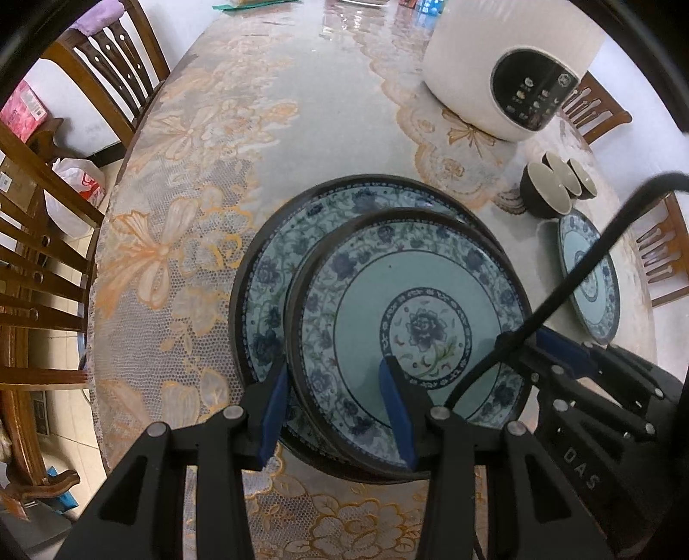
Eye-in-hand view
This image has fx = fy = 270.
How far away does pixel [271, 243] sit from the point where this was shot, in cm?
It's roughly 13.5 centimetres from the lens.
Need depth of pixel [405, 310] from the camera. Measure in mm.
I'd estimate 136 millimetres.
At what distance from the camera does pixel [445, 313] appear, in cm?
Its depth is about 13.9 centimetres.
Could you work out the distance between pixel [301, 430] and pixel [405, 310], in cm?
Best guess: 8.1 centimetres.
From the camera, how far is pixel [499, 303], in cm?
That's 14.3 centimetres.
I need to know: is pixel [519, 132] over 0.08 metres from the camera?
Yes.
